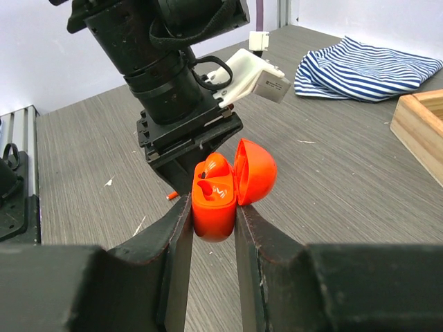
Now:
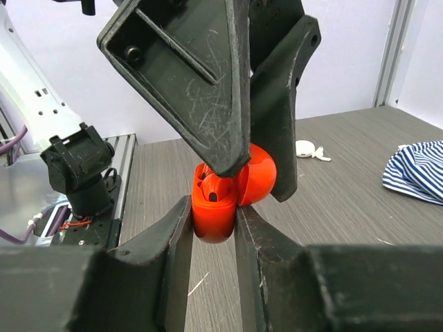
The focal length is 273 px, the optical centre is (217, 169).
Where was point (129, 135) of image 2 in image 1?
[26, 109]
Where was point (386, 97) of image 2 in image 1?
[287, 17]
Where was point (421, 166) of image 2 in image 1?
[325, 67]
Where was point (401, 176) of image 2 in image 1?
[309, 82]
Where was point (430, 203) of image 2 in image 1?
[337, 100]
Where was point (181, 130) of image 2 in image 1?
moved
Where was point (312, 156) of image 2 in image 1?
hidden
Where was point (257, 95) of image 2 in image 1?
out of view
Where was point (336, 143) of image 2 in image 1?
hidden
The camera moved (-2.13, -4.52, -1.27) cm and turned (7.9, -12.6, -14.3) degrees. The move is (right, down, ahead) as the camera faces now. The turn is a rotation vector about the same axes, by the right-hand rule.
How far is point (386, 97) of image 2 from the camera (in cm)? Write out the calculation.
Match in image 1: (287, 17)
Lens distortion: small
Without the rotation = (287, 17) rotated by (-7.9, 12.6, 14.3) degrees = (382, 80)
Parallax in y = 80 - 97 = -17 px
Pixels from centre = 80 - 169 = -89 px
Depth = (focal length · move down - pixels from centre · move ahead) / parallax = (273 · (-4.52) - (-89) · (-1.27)) / (-17) = (-1233.96 - 113.03) / (-17) = -1346.99 / (-17) = 79.2 cm
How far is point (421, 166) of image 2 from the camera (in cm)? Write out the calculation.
Match in image 1: (325, 67)
Lens distortion: small
Without the rotation = (325, 67) rotated by (-7.9, 12.6, 14.3) degrees = (417, 137)
Parallax in y = 137 - 166 = -29 px
Pixels from centre = 137 - 169 = -32 px
Depth = (focal length · move down - pixels from centre · move ahead) / parallax = (273 · (-4.52) - (-32) · (-1.27)) / (-29) = (-1233.96 - 40.64) / (-29) = -1274.6 / (-29) = 44.0 cm
